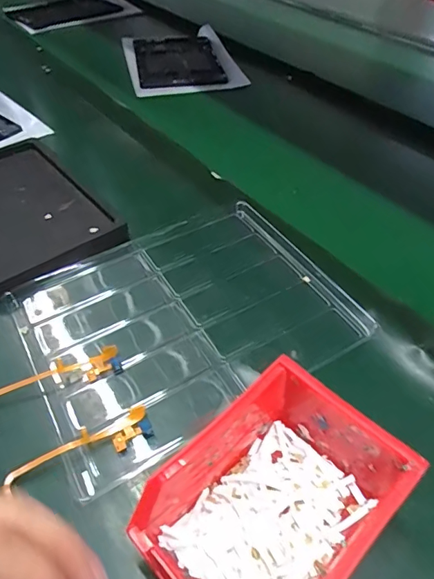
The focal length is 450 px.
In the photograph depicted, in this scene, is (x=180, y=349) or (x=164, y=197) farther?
(x=164, y=197)

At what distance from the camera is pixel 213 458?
0.896 ft

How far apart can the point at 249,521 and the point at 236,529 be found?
0.034 feet

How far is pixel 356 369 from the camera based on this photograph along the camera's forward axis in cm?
37.1

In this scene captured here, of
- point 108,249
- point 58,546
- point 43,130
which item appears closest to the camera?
point 58,546

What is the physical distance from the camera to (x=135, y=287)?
439 mm

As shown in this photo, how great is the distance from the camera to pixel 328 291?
1.450 feet

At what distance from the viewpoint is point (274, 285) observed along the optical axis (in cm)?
43.8

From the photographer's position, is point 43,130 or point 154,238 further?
point 43,130

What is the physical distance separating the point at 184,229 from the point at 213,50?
637 millimetres

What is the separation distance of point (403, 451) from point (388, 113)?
2.527 feet

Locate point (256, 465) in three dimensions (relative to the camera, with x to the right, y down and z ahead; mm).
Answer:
(28, 122, 312)

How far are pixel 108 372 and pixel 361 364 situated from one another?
21.0cm

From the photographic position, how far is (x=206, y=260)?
0.468 metres

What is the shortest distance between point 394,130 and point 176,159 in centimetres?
49.1

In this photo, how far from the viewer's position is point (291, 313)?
0.413 m

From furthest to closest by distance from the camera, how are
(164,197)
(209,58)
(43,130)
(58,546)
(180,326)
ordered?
(209,58)
(43,130)
(164,197)
(180,326)
(58,546)

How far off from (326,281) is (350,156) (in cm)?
55.4

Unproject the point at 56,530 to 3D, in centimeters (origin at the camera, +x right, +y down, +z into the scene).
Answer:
(-6.3, 9.4, 17.4)

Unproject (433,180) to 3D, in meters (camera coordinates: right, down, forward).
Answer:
(0.432, -0.217, 0.893)

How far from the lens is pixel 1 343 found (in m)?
0.402

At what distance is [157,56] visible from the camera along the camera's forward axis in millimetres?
937

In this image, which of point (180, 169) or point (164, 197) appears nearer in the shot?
point (164, 197)
